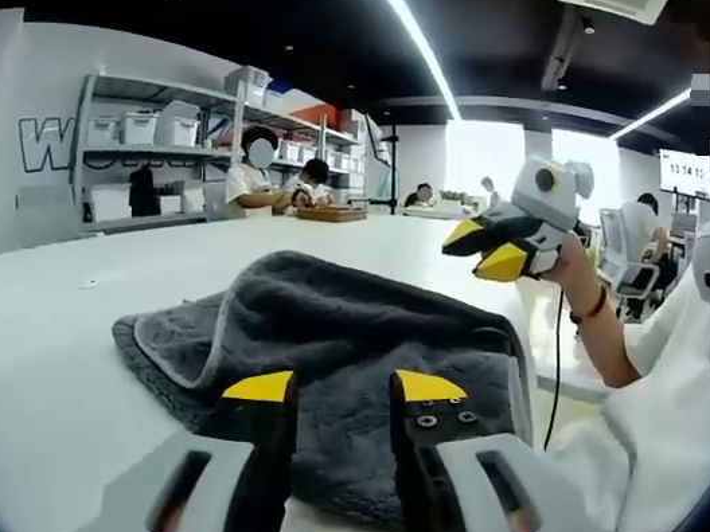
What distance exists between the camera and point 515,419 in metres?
0.118

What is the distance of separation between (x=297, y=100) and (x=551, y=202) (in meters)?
4.546

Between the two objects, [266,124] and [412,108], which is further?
[412,108]

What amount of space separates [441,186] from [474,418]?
6088mm

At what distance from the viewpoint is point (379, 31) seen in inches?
94.16

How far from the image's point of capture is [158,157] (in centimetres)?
214.4

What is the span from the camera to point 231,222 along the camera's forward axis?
1.184 metres

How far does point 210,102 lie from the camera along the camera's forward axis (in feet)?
7.222

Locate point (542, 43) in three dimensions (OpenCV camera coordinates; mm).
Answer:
(2305, -2560, 2013)

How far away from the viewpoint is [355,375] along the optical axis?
0.640 ft

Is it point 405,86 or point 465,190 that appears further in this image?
point 465,190

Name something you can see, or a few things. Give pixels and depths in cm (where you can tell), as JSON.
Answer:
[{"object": "cable", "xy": [557, 380]}, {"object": "grey towel", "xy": [350, 331], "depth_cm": 22.1}, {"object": "white table", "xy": [28, 355]}, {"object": "white sleeve", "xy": [650, 340]}]

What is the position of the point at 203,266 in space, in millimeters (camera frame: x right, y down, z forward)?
(-285, 5, 485)

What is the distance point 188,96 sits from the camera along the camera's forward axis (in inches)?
75.12

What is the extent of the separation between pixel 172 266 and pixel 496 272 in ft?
1.734

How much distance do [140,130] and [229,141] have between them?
127.1 centimetres

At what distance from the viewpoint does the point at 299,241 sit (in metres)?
0.796

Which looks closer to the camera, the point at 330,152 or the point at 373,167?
the point at 330,152
